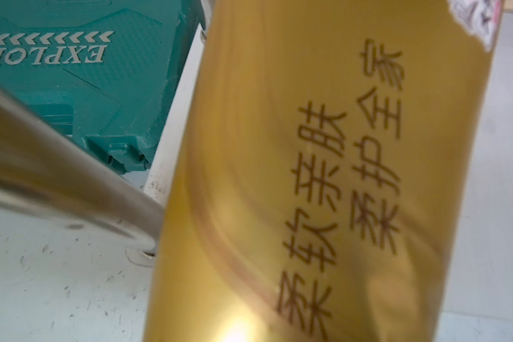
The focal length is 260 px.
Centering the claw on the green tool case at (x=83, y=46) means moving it 17.2 cm left and 8.5 cm up.
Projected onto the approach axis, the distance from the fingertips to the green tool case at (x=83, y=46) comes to 18.7 cm.
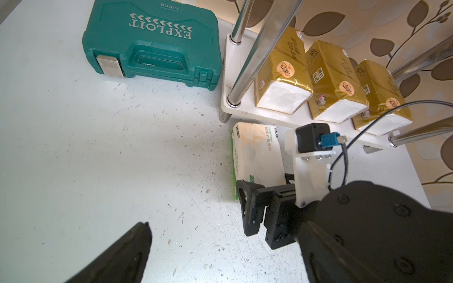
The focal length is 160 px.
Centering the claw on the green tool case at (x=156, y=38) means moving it 13.4 cm left and 11.6 cm up.
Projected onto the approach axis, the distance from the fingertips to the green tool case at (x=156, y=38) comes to 29.4 cm.
